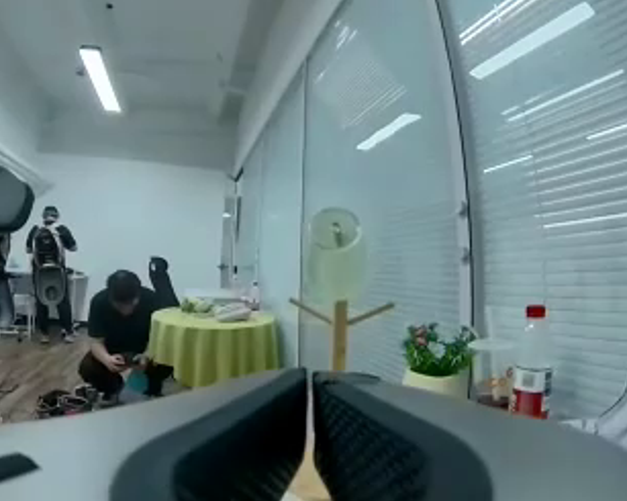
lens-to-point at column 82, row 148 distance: 3.48 meters.
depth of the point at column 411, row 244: 0.85 meters.
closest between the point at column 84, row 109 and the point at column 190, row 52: The point at column 190, row 52.
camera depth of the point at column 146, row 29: 2.34 meters.
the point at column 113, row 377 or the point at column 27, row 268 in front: The point at column 113, row 377.
